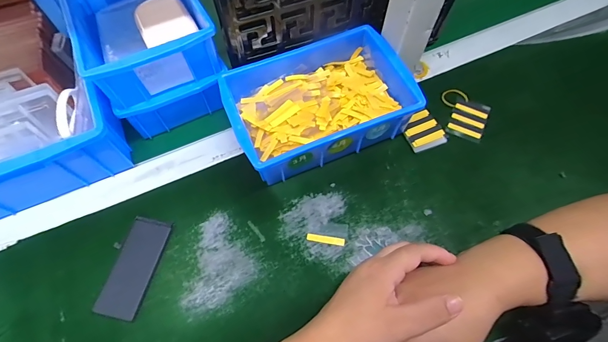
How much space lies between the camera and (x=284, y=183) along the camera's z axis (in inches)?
14.48

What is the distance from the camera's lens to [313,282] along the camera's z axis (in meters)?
0.317

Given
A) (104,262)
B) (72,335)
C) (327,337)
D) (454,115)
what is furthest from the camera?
(454,115)

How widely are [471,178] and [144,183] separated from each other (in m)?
0.375

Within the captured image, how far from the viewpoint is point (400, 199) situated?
14.09 inches

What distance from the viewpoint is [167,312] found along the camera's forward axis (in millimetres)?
310

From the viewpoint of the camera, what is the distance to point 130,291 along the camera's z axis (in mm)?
317

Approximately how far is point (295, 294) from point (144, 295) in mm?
149

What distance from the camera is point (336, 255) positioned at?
331 millimetres

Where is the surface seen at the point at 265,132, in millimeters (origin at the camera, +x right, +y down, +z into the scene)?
(-44, -44, 363)

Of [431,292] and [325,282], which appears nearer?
[431,292]

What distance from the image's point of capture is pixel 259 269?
327mm

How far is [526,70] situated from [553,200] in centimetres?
16.9

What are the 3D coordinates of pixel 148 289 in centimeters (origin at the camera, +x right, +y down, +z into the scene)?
(-15.4, 11.8, 32.0)

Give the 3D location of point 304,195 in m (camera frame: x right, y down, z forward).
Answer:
(0.000, 0.028, 0.362)

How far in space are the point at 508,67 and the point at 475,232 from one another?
0.807ft

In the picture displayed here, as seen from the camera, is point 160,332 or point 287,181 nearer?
point 160,332

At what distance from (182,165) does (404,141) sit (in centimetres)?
26.8

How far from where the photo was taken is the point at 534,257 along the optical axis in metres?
0.260

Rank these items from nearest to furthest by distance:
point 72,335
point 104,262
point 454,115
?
point 72,335, point 104,262, point 454,115

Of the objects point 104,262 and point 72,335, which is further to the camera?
point 104,262

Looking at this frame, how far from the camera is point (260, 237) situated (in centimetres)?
34.1

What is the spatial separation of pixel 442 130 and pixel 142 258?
1.196 ft
